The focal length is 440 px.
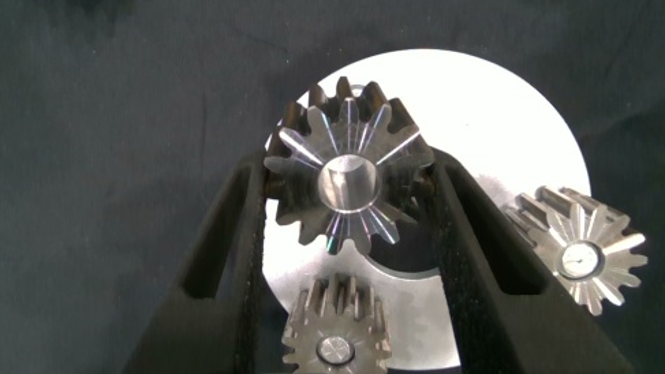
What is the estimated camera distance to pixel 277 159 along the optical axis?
4.18 inches

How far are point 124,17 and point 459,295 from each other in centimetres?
17.5

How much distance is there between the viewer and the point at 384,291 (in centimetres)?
19.1

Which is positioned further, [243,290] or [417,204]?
[417,204]

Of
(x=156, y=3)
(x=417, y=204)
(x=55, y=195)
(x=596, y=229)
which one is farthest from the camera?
(x=55, y=195)

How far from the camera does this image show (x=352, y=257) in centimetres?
18.7

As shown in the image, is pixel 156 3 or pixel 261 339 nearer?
pixel 156 3

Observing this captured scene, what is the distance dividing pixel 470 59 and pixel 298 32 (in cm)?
6.8

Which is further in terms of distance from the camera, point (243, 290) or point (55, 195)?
point (55, 195)

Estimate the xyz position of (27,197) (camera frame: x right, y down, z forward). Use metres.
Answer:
(-0.148, 0.005, 0.205)

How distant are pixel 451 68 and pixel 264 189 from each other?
10.1cm

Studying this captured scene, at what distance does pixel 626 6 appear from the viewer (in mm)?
170

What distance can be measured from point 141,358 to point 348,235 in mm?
58

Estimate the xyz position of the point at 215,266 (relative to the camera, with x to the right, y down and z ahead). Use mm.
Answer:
(-23, 16, 87)

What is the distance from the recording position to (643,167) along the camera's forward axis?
0.182 metres

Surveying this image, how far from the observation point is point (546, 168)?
0.177m

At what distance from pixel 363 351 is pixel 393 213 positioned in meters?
0.086

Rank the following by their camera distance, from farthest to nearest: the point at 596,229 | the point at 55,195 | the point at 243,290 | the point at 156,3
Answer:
the point at 55,195
the point at 156,3
the point at 596,229
the point at 243,290

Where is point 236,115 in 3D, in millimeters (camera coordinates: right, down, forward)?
(-42, -31, 189)

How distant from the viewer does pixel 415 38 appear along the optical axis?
17.7cm

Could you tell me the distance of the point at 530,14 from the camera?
0.173 m

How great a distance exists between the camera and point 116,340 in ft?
0.717

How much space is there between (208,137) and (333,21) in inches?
2.86
